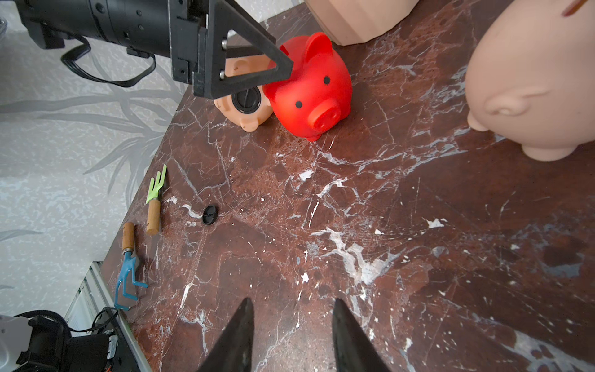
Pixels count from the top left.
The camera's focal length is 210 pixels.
Q: Knock the bright red plastic piggy bank seen at 310,99 into the small peach-tan plastic piggy bank seen at 530,79: which way does the small peach-tan plastic piggy bank seen at 530,79 go on camera, left or right? Return JSON.
A: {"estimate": "right"}
Q: If someone at the camera is told to take the leftmost of the two, which do they pick, the small peach-tan plastic piggy bank seen at 530,79 or the bright red plastic piggy bank seen at 310,99? Return JSON.
A: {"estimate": "the bright red plastic piggy bank"}
